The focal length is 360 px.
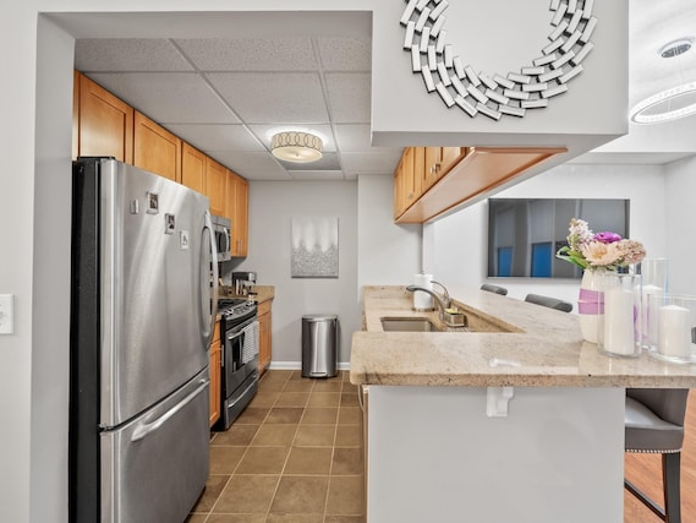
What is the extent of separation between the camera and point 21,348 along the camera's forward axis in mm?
1146

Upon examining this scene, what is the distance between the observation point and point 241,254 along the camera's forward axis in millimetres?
4107

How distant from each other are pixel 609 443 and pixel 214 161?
11.4ft

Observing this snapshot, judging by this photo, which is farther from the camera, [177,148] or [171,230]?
[177,148]

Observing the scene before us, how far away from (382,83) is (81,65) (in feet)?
5.28

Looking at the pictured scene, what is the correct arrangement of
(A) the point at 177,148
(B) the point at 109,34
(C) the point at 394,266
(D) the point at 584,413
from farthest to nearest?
(C) the point at 394,266, (A) the point at 177,148, (B) the point at 109,34, (D) the point at 584,413

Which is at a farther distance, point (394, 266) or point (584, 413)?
point (394, 266)

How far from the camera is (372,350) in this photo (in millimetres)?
1038

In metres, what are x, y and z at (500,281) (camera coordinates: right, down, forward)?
(1.81, 0.23, 4.12)

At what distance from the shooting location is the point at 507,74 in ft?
3.35

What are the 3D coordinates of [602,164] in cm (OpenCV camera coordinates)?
(291, -111, 396)

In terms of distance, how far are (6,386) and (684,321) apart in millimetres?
2003

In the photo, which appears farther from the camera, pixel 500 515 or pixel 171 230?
pixel 171 230

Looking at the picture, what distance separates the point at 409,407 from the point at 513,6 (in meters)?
1.22

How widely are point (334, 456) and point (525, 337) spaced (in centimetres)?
172

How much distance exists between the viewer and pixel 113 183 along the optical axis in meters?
1.37

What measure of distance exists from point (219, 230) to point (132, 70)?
1.42m

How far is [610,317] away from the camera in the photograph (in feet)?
3.29

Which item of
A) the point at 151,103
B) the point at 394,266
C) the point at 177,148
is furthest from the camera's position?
the point at 394,266

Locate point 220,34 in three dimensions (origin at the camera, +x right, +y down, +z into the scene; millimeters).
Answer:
(-431, -769, 1225)

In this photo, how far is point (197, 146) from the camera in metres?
2.98

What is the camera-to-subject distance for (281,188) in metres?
4.36

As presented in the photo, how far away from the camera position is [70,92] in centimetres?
129
